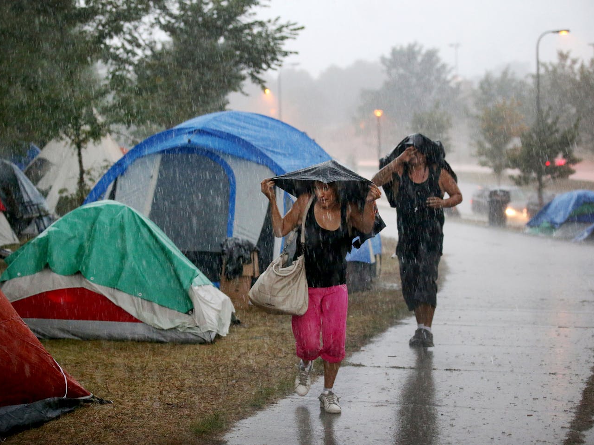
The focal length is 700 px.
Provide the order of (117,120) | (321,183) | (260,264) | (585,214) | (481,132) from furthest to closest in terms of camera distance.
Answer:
1. (481,132)
2. (585,214)
3. (117,120)
4. (260,264)
5. (321,183)

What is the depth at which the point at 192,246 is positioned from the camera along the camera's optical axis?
10124 millimetres

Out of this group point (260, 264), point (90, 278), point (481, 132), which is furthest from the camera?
point (481, 132)

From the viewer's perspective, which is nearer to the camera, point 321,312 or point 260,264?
point 321,312

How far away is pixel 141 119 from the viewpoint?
556 inches

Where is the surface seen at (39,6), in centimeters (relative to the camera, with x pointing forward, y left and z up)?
(1377, 507, 425)

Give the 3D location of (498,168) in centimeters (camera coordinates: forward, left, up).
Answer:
(3728, -1072, 290)

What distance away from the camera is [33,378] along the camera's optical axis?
14.8ft

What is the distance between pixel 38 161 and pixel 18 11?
8.36 meters

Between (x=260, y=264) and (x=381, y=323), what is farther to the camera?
(x=260, y=264)

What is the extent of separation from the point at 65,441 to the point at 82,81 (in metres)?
11.7

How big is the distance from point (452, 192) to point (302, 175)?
2179 mm

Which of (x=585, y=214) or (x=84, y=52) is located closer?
(x=84, y=52)

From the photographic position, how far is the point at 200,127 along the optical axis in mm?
9632

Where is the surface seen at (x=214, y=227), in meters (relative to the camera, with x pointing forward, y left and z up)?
(10.09, 1.19, -0.08)

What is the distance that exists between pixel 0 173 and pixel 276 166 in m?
9.90

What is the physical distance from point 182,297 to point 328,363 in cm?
241

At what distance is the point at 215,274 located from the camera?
9765 mm

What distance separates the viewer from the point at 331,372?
5.00 meters

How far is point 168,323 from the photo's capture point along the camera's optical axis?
693cm

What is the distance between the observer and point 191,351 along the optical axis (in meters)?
6.59

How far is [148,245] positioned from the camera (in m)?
7.13

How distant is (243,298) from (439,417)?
4505mm
